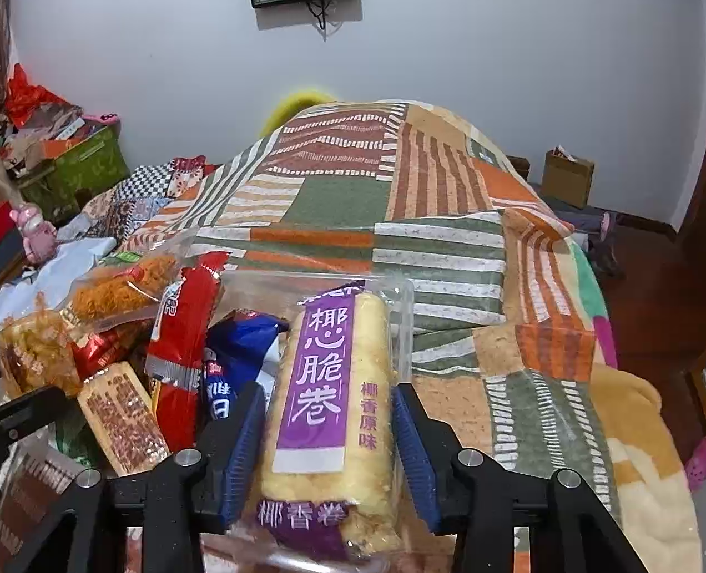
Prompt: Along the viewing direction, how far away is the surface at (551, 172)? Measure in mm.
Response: 1131 mm

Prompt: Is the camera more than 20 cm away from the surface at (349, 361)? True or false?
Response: False

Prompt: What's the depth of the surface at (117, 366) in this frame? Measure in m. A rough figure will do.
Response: 0.15 m

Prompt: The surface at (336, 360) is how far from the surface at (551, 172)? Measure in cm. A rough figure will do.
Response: 137 cm

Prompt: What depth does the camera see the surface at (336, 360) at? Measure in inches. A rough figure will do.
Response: 5 in

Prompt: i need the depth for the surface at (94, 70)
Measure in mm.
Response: 1091 mm

